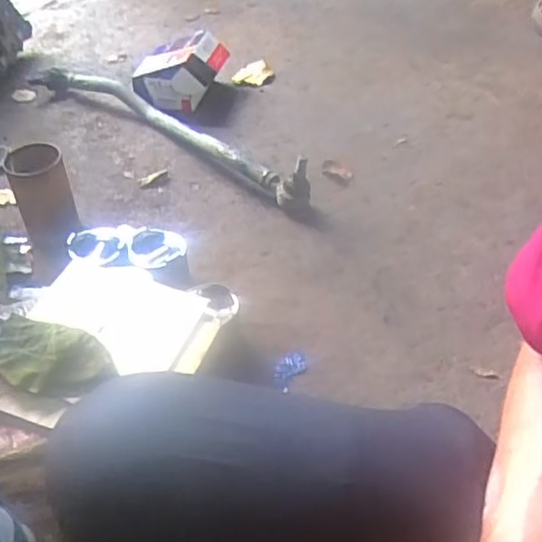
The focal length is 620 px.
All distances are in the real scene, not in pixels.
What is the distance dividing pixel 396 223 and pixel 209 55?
2.016 ft

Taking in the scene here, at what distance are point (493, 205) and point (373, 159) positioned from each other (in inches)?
9.52

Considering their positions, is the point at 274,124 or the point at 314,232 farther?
the point at 274,124

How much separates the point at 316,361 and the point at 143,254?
0.333m

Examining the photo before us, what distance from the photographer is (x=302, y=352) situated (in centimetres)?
92.0

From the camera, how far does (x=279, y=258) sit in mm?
1068

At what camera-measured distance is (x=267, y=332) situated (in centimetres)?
94.6

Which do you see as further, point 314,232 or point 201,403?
point 314,232

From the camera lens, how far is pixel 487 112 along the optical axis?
1412 millimetres

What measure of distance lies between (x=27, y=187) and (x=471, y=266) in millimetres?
767

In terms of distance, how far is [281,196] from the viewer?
3.787ft

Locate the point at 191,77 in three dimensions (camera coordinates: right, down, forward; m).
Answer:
(-0.177, -0.426, 1.407)

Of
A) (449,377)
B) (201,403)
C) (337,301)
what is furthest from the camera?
(337,301)

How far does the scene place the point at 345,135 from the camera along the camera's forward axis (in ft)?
4.366

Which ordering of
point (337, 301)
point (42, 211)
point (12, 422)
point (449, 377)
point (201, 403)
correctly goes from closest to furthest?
1. point (201, 403)
2. point (12, 422)
3. point (449, 377)
4. point (337, 301)
5. point (42, 211)

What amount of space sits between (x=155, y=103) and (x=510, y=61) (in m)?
0.835

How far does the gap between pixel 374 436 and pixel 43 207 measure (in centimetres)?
89.9

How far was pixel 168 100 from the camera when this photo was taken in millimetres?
1459

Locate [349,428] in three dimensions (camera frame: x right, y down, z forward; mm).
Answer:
(46, 94, 368)

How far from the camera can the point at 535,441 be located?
0.371 metres

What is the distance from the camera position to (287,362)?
908 mm

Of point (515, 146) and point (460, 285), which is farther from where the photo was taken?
point (515, 146)

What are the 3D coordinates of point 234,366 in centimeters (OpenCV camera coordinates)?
(-5.2, 13.8, 88.5)
